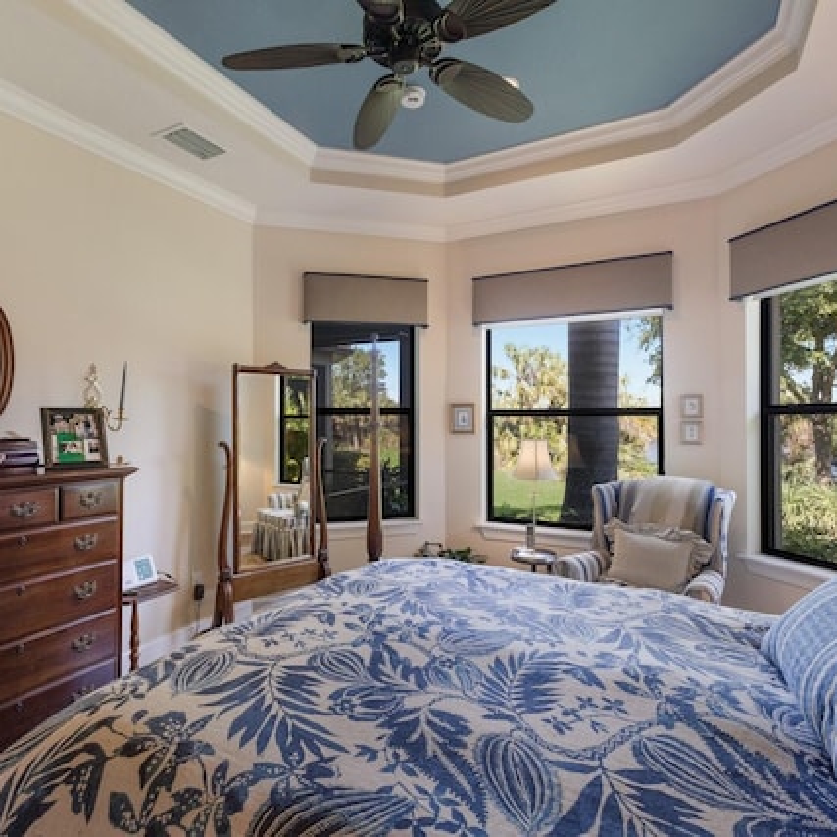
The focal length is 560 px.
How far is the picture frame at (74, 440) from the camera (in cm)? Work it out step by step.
Edge pixels: (41, 436), (107, 436)
Actual span: about 28.6 cm
Span in the image = 107 - 41 = 66 px
Distance from the camera = focal length * actual span / span in the image = 560 * 28.6 / 66 = 242.7 cm
